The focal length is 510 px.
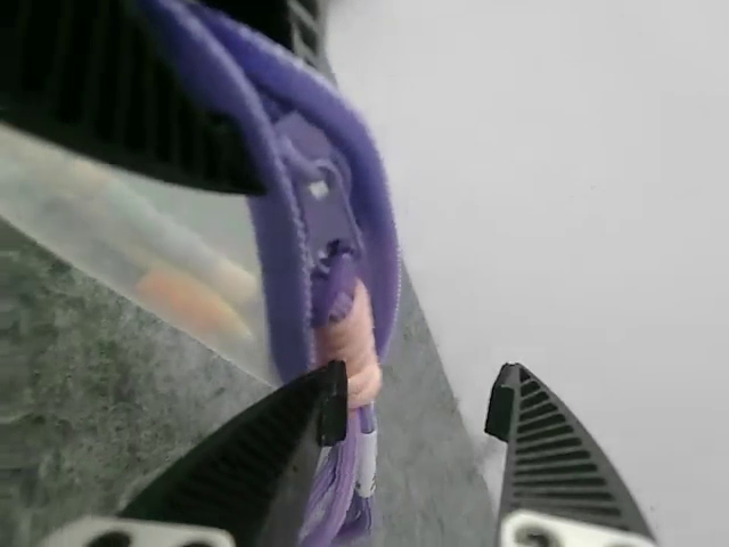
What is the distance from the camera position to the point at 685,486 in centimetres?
40.3

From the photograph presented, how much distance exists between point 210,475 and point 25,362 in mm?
184

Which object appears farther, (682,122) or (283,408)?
(682,122)

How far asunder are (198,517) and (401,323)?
40.2cm

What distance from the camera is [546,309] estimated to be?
0.453 metres

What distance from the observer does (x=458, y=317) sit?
498mm

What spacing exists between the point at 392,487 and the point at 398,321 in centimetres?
14.4

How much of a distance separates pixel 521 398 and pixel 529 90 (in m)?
0.401

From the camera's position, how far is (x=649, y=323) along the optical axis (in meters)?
0.410

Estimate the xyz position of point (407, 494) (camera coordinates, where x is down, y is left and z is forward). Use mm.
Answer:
(166, -24, 390)

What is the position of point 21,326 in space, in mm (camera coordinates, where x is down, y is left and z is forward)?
(22, 153, 222)

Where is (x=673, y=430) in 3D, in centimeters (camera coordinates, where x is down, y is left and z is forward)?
(12.2, -23.4, 40.5)

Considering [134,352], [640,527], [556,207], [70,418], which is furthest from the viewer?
[556,207]

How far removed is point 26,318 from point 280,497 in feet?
0.653

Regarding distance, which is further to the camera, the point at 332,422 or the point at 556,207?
the point at 556,207

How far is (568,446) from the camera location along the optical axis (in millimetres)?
99

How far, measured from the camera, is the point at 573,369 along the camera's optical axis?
0.444m

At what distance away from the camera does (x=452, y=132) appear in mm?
492

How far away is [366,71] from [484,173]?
175 mm

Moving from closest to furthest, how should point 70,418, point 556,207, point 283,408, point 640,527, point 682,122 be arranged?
point 640,527 < point 283,408 < point 70,418 < point 682,122 < point 556,207

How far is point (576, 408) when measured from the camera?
0.445 meters

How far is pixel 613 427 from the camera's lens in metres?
0.429

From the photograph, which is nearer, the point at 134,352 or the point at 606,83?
the point at 134,352
